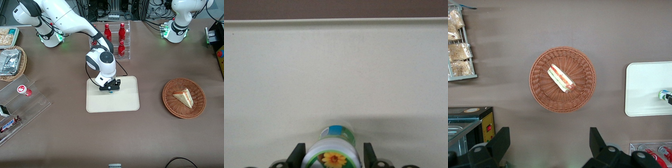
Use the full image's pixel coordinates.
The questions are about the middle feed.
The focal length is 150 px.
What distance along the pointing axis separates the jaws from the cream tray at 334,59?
I'd say 3in.

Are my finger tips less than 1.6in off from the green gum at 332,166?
yes

